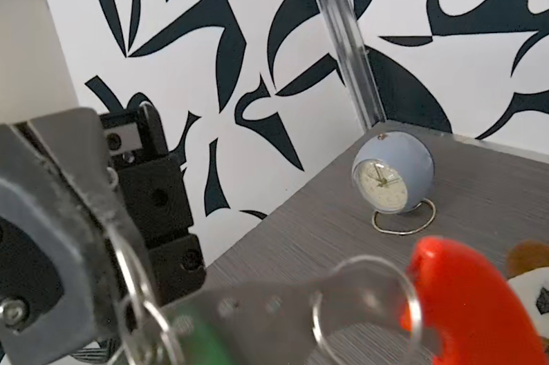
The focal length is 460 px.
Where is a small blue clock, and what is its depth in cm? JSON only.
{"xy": [395, 163], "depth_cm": 51.1}
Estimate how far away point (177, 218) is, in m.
0.16
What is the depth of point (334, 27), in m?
0.72
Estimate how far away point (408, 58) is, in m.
0.67
